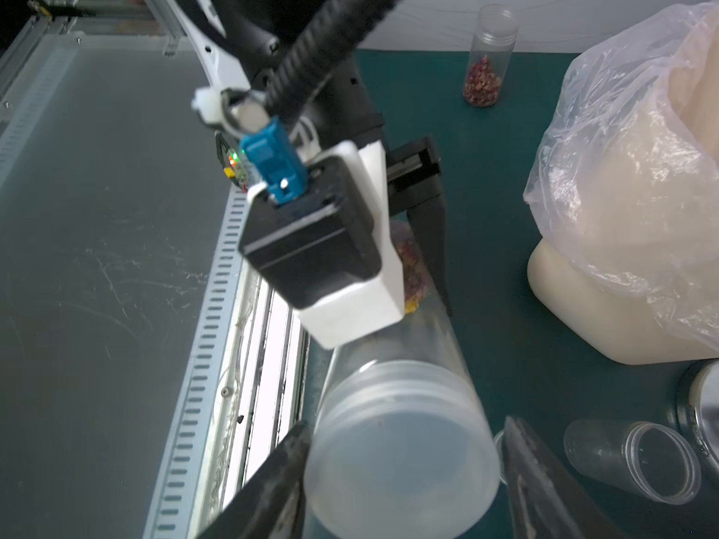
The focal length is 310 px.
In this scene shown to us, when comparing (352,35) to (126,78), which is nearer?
(352,35)

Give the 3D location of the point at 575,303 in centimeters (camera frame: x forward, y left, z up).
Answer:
(31.2, -23.6, -3.5)

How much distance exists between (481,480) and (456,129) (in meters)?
0.53

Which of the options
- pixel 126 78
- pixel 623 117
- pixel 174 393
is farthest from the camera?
pixel 126 78

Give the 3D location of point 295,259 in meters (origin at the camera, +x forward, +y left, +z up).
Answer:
(0.080, 0.015, 0.002)

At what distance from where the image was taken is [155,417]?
1.302 feet

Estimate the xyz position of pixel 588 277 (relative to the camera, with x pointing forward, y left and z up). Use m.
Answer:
(0.217, -0.177, -0.006)

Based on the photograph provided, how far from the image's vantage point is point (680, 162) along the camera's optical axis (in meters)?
0.15

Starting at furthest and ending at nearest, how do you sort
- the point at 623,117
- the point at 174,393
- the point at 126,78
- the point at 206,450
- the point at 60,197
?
the point at 126,78 → the point at 60,197 → the point at 174,393 → the point at 206,450 → the point at 623,117

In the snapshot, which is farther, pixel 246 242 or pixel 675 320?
pixel 675 320

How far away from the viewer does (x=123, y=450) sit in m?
0.39

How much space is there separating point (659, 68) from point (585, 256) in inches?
4.79

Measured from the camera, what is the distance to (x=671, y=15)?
19.0cm

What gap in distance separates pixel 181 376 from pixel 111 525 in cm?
13.7

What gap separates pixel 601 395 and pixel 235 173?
0.57m

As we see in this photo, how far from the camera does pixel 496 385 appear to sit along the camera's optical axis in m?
0.36

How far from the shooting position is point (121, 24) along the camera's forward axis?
0.69 metres

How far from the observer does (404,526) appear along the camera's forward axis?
88 mm

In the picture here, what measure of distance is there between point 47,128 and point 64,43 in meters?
0.21

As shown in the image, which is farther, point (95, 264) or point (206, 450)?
point (95, 264)

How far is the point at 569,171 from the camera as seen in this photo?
21.5 centimetres

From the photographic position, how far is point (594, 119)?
19.8 centimetres

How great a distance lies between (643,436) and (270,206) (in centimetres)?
34.4
